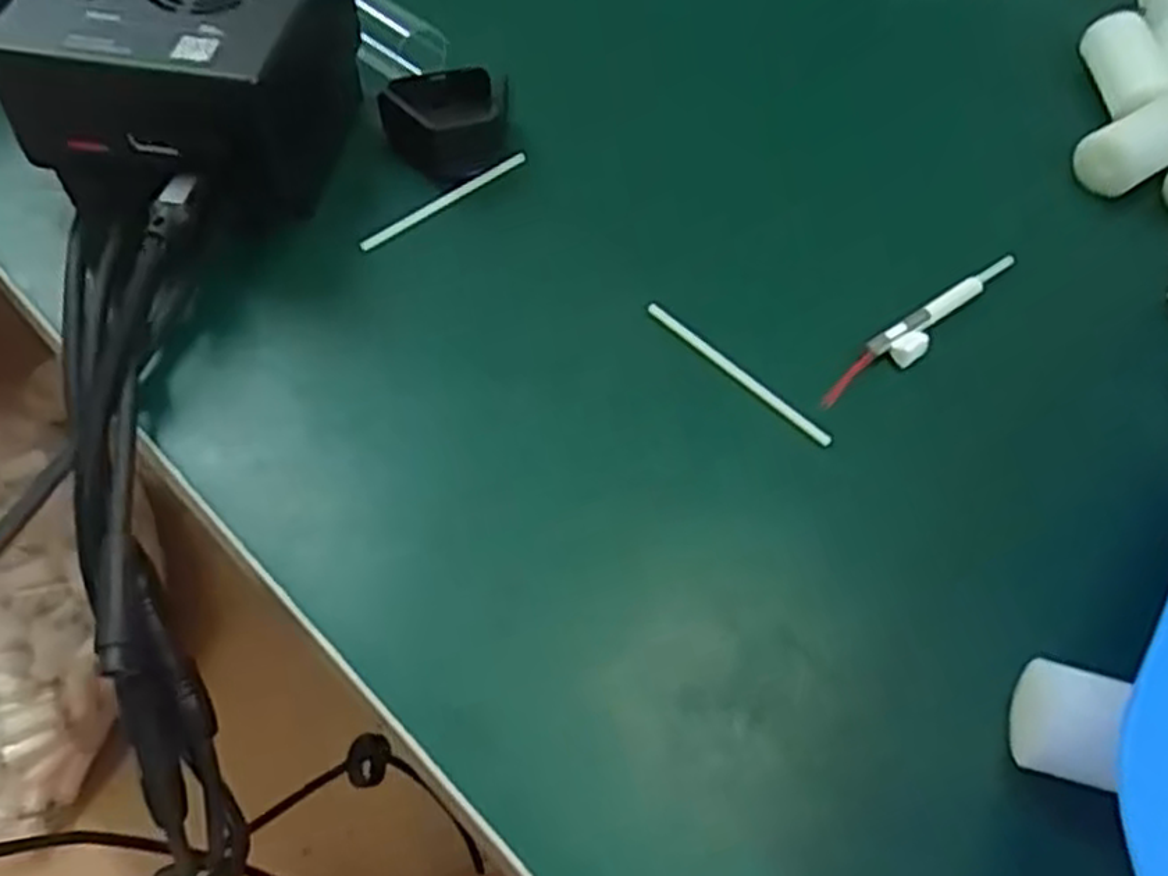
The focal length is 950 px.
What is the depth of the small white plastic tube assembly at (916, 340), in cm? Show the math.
Opposite edges: (821, 407), (1015, 258)
Physical size ≈ 6.5 cm
Size in the image = √((1015 − 821)² + (407 − 258)²) = 245 px
Depth = focal length × physical size ÷ size in the image = 950 × 6.5 ÷ 245 = 25.2 cm
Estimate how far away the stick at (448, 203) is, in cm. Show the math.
Opposite edges: (359, 250), (525, 155)
Physical size ≈ 5.6 cm
Size in the image = √((525 − 359)² + (250 − 155)²) = 191 px
Depth = focal length × physical size ÷ size in the image = 950 × 5.6 ÷ 191 = 27.9 cm
